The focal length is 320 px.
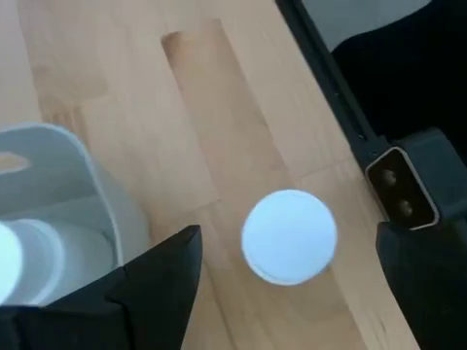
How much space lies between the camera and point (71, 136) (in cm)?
12.9

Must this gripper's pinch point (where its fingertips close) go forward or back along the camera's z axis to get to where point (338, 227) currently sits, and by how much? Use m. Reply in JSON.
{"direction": "forward", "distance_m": 0.070}

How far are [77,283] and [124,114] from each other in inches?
4.38

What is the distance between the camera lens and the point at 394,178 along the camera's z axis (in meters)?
0.150

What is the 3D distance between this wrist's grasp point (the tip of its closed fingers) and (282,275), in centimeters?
1.5

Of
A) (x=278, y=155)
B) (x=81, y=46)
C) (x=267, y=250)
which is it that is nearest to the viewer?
(x=267, y=250)

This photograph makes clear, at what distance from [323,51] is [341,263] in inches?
5.47

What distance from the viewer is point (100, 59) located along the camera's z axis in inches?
8.91

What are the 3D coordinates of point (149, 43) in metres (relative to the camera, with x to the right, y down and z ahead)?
(-0.059, -0.093, 0.227)

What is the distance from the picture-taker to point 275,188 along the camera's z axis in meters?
0.189

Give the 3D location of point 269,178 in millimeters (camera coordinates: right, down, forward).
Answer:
(22, 2, 191)

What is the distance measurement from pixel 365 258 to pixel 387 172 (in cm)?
5.2

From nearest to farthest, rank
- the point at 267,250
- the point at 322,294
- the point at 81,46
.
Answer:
the point at 267,250 → the point at 322,294 → the point at 81,46

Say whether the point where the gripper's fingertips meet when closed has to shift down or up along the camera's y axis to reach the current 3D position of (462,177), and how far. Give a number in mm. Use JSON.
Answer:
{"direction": "up", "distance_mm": 19}

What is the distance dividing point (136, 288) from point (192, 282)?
0.032 m

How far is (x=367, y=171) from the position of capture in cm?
17.2

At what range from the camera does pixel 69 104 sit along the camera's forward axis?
218 mm

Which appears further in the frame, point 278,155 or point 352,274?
point 278,155

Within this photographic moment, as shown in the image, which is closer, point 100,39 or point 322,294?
point 322,294

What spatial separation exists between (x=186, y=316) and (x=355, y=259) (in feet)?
0.383

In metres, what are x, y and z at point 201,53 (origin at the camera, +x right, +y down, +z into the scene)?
(-0.022, -0.084, 0.221)

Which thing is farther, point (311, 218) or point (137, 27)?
point (137, 27)

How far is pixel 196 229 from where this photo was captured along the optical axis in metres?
0.104

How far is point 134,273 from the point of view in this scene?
2.84 inches

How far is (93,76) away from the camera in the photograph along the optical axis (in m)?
0.223

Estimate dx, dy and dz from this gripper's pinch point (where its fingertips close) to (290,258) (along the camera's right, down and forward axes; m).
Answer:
(0.001, 0.009, 0.002)

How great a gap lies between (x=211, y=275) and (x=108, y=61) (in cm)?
16.1
